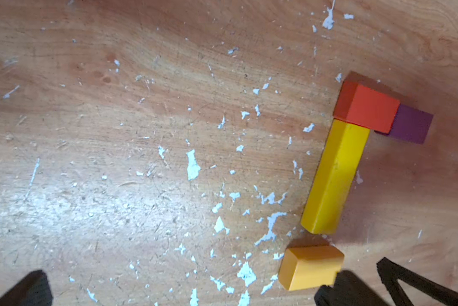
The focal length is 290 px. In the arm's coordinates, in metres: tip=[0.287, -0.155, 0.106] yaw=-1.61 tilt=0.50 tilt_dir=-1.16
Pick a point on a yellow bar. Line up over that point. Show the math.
Yellow bar: at (346, 135)
Where the gripper would land: (123, 176)
Error right in the image ~ 0.174 m
Error up in the image ~ 0.004 m
Image right, in the arm's axes = (cos(yaw), sin(yaw)) = (cos(-1.61), sin(-1.61)) = (-0.039, -0.999)
Image up, in the arm's axes = (-sin(yaw), cos(yaw)) = (0.999, -0.039)
Move = error right * image right + error up * image up = 0.174 * (-0.039, -0.999) + 0.004 * (0.999, -0.039) = (-0.003, -0.174) m
Target = tip + move = (0.287, -0.155) + (-0.003, -0.174) = (0.284, -0.329) m
Length of the move = sqrt((-0.003)**2 + (-0.174)**2) = 0.174 m
Lined up before the move (within 0.02 m)? 0.174 >= 0.02, so no
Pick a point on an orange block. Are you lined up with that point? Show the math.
Orange block: at (363, 106)
Where the gripper would land: (123, 176)
Error right in the image ~ 0.187 m
Error up in the image ~ 0.024 m
Image right, in the arm's axes = (cos(yaw), sin(yaw)) = (cos(-1.61), sin(-1.61)) = (-0.039, -0.999)
Image up, in the arm's axes = (-sin(yaw), cos(yaw)) = (0.999, -0.039)
Move = error right * image right + error up * image up = 0.187 * (-0.039, -0.999) + 0.024 * (0.999, -0.039) = (0.017, -0.188) m
Target = tip + move = (0.287, -0.155) + (0.017, -0.188) = (0.304, -0.343) m
Length of the move = sqrt(0.017**2 + (-0.188)**2) = 0.189 m
Lined up (within 0.02 m)? 0.189 >= 0.02, so no
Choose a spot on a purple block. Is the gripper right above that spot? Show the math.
Purple block: at (412, 121)
Where the gripper would land: (123, 176)
Error right in the image ~ 0.257 m
Error up in the image ~ 0.005 m
Image right, in the arm's axes = (cos(yaw), sin(yaw)) = (cos(-1.61), sin(-1.61)) = (-0.039, -0.999)
Image up, in the arm's axes = (-sin(yaw), cos(yaw)) = (0.999, -0.039)
Move = error right * image right + error up * image up = 0.257 * (-0.039, -0.999) + 0.005 * (0.999, -0.039) = (-0.005, -0.257) m
Target = tip + move = (0.287, -0.155) + (-0.005, -0.257) = (0.282, -0.412) m
Length of the move = sqrt((-0.005)**2 + (-0.257)**2) = 0.257 m
Lined up (within 0.02 m)? 0.257 >= 0.02, so no
